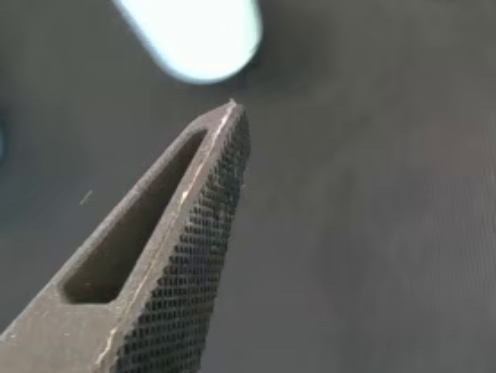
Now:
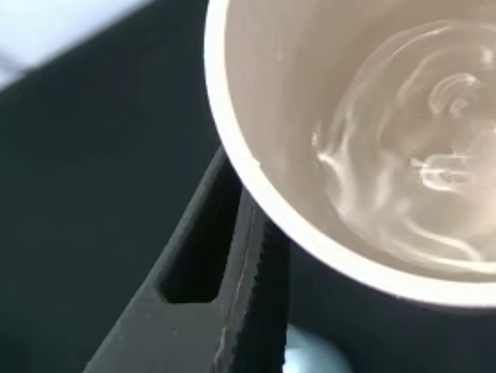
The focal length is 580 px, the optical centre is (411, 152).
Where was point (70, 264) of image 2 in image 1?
out of view
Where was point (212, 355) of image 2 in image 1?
on the gripper
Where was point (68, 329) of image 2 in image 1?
[10, 0]
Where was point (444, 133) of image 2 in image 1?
out of view
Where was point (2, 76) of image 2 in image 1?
out of view
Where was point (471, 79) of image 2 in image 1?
out of view
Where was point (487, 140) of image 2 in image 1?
out of view
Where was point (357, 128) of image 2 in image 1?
out of view
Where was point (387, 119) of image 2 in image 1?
out of view
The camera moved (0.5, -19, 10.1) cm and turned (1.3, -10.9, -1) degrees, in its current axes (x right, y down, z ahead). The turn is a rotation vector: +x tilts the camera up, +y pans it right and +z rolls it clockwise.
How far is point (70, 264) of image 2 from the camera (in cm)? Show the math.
Match in image 1: out of view, so can't triangulate
Estimated depth ≈ 32.8 cm
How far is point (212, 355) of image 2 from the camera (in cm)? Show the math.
Match in image 1: it moves with the camera, so can't triangulate
Estimated depth ≈ 7.2 cm
